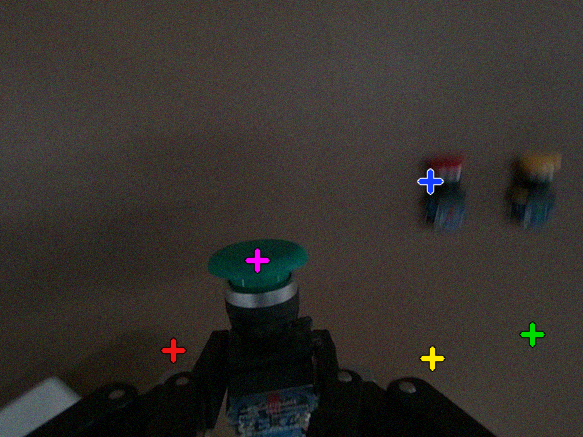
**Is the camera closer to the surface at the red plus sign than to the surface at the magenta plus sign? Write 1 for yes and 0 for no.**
0

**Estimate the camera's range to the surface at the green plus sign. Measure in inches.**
~18.5 in.

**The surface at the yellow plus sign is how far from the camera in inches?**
~18.2 in.

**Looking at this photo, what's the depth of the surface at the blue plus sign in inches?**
~15.5 in.

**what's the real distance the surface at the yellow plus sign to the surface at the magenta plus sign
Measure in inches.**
~16.3 in.

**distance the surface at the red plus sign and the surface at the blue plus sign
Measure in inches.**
~14.1 in.

